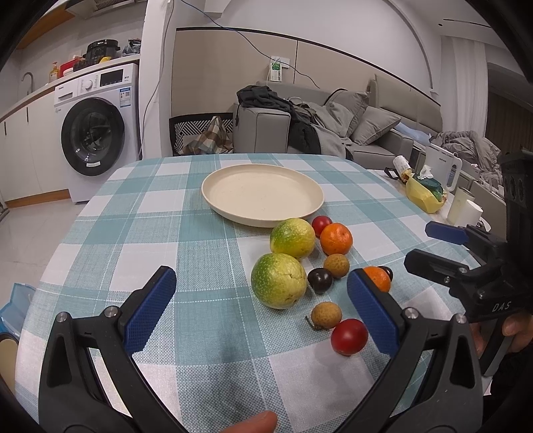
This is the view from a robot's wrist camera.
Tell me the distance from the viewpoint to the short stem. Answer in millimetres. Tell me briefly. I'd say 153 mm.
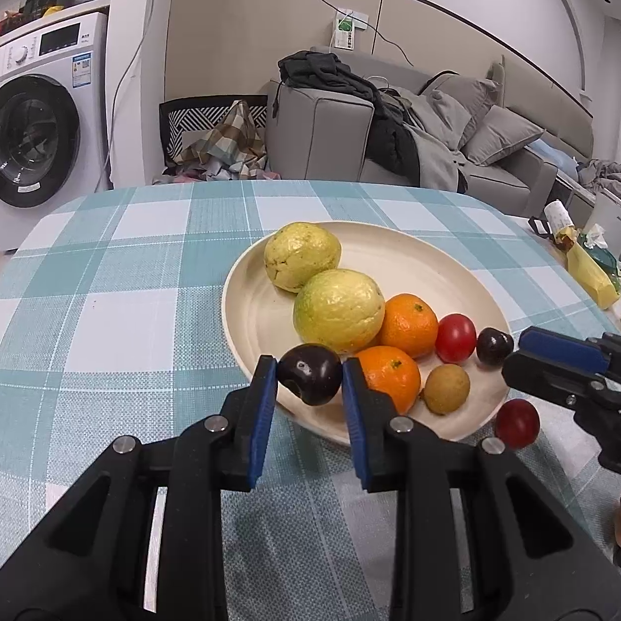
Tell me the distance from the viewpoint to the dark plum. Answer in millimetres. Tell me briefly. I'd say 111 mm.
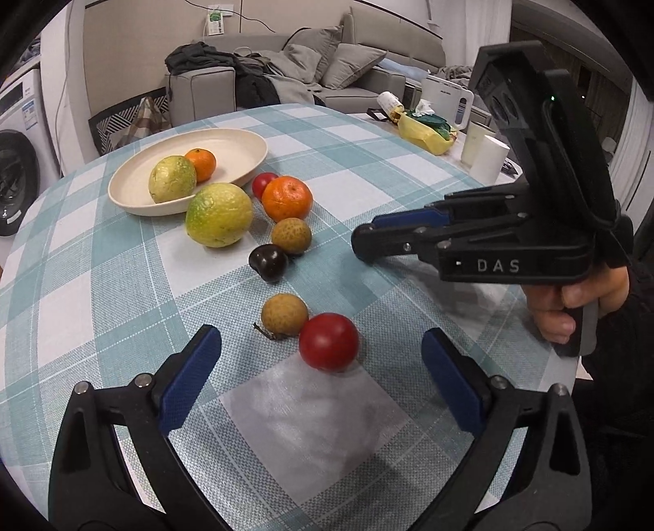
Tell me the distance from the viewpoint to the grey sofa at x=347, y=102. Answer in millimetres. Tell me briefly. I'd say 1179 mm.
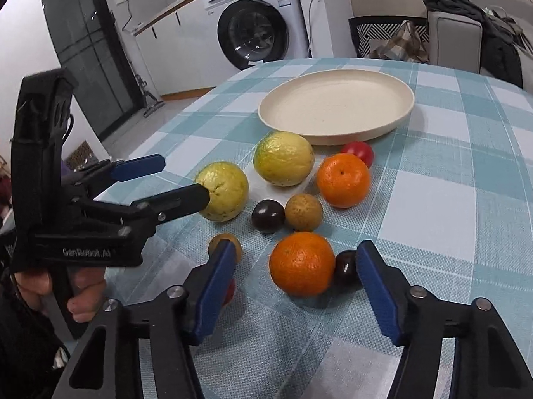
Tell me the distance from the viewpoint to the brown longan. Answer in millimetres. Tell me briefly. I'd say 163 mm.
